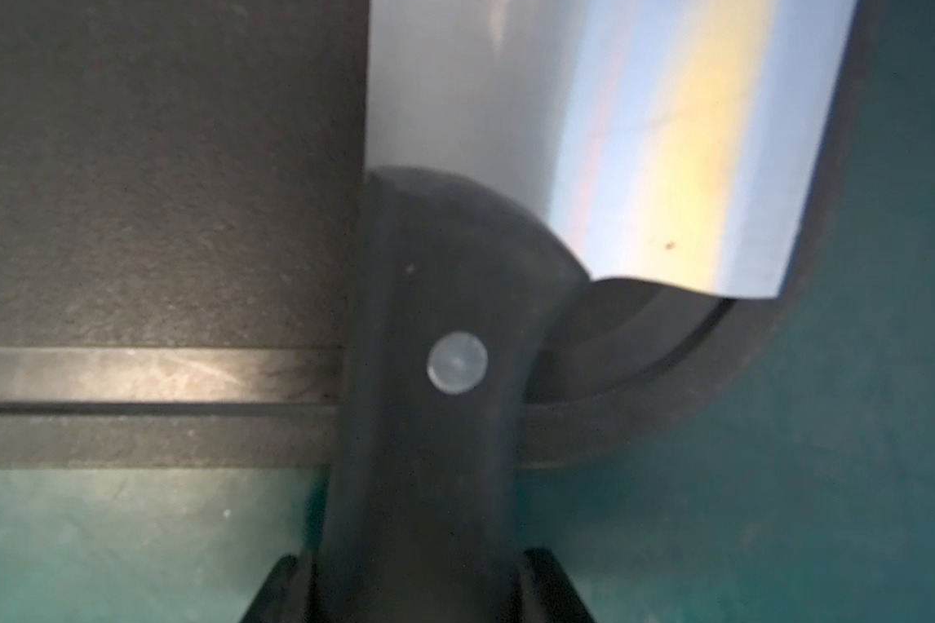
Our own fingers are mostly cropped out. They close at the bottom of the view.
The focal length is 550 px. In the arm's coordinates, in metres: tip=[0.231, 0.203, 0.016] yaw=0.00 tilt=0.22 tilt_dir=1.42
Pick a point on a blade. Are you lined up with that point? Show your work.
Blade: at (621, 125)
Spot straight below the gripper: (419, 614)
Gap right in the picture ≈ 0.026 m
Gap up in the picture ≈ 0.076 m
Picture right, in the arm's axes = (cos(yaw), sin(yaw)) = (cos(0.00), sin(0.00)) = (1.000, 0.000)
Picture up, in the arm's axes = (-sin(yaw), cos(yaw)) = (0.000, 1.000)
Move = gap right × picture right + gap up × picture up = 0.026 × (1.000, 0.000) + 0.076 × (0.000, 1.000) = (0.026, 0.076) m
Target = tip + move = (0.231, 0.203) + (0.026, 0.076) = (0.257, 0.279) m
Distance to move = √(0.026² + 0.076²) = 0.080 m
Lined up (within 0.02 m)? 0.080 ≥ 0.02, so no
